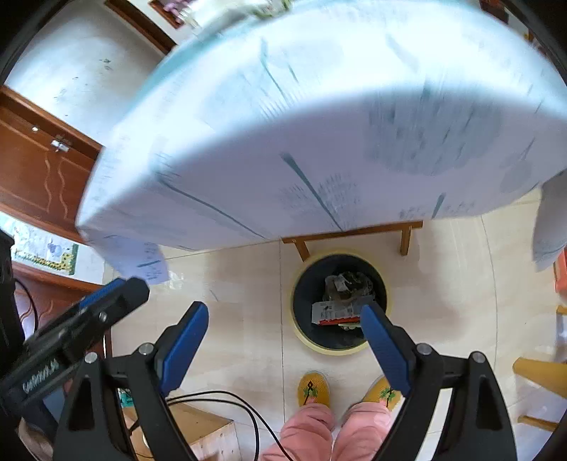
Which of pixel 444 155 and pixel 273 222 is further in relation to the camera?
pixel 273 222

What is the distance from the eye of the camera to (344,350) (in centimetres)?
42.1

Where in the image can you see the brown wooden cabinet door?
[38,166]

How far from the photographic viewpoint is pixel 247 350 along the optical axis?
30.17 inches

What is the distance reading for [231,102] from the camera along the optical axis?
10.7 centimetres

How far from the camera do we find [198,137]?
10.9cm

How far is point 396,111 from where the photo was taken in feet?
0.240

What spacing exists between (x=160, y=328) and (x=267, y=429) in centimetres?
76.9

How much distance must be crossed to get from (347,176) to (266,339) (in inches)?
29.39

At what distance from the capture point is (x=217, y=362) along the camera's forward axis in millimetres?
804

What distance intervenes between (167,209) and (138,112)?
0.209m

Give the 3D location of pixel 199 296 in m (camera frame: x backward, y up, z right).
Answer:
(-0.929, -0.243, -0.393)

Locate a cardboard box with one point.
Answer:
(198, 436)

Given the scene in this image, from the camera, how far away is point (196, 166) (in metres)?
0.117

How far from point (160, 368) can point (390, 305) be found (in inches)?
17.48

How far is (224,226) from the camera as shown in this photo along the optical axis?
20.3 centimetres

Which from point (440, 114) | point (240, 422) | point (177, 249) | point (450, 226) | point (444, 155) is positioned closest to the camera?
point (440, 114)

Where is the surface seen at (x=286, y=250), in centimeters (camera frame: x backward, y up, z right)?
(-81.3, -2.5, 0.7)

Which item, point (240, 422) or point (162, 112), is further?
point (240, 422)
